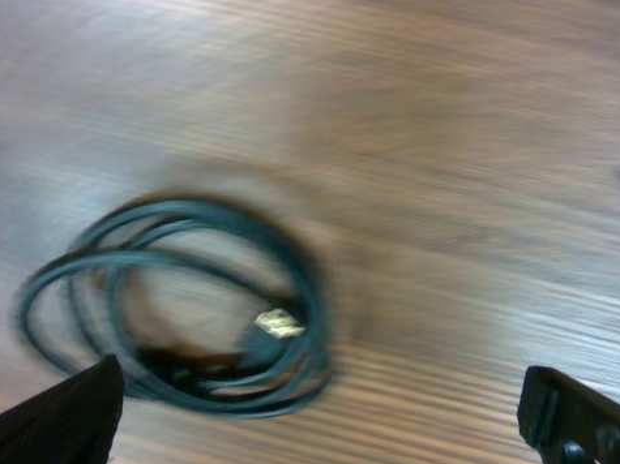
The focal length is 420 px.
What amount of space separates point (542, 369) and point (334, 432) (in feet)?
0.386

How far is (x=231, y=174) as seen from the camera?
5.37 inches

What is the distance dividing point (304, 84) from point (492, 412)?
0.140m

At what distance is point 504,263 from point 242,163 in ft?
0.292

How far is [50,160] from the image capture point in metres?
0.148

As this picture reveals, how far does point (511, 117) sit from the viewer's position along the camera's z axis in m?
0.112

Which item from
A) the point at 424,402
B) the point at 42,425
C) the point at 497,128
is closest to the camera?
the point at 42,425

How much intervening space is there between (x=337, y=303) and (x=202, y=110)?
0.258ft

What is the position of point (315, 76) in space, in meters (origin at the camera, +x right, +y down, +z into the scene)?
(0.002, -0.043, 0.117)

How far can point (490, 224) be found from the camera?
12.7cm

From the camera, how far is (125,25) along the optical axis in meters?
0.121

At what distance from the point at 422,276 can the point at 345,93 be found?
0.211ft

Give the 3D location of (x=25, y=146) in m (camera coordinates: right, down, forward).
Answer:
(-0.097, -0.029, 0.147)

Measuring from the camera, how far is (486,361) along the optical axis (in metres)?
0.151

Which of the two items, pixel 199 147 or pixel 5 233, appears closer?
pixel 199 147

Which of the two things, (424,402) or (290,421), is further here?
(290,421)

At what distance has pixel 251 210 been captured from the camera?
0.463 ft

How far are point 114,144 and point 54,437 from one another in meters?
0.094

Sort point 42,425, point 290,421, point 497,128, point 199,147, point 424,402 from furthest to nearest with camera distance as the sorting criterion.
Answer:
point 290,421 → point 424,402 → point 199,147 → point 497,128 → point 42,425

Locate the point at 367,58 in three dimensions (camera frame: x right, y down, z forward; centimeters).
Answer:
(1.5, -4.7, 11.2)

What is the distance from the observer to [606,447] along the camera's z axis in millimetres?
68

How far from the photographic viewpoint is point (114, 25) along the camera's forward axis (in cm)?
12.2

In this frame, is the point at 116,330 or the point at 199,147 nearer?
the point at 199,147
